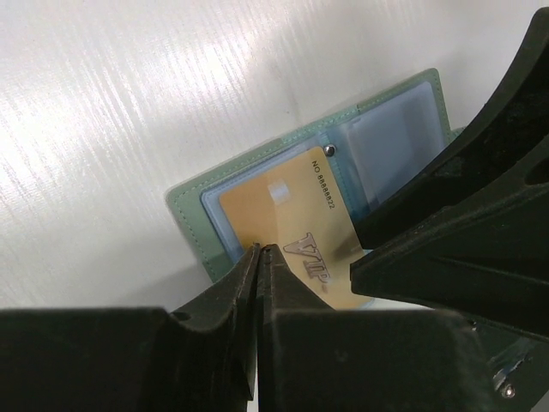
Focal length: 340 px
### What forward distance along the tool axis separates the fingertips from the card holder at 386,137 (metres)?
around 0.060 metres

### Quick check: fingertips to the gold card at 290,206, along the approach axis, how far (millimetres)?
around 21 millimetres

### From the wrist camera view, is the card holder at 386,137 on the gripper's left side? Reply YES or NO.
NO

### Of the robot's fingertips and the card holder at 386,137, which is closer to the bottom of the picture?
the robot's fingertips

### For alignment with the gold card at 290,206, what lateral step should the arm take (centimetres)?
1.3 centimetres right

